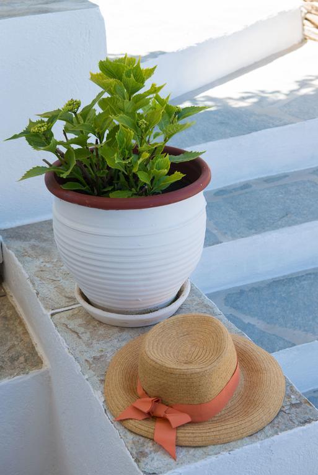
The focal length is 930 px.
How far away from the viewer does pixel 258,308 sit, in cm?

258.8 centimetres

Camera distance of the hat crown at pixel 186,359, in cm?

174.0 centimetres

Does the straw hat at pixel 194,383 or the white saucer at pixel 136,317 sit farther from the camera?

The white saucer

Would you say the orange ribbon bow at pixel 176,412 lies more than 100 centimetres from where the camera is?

Yes

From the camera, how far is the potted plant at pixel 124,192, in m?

1.867 metres

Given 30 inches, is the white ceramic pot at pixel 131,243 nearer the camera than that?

No

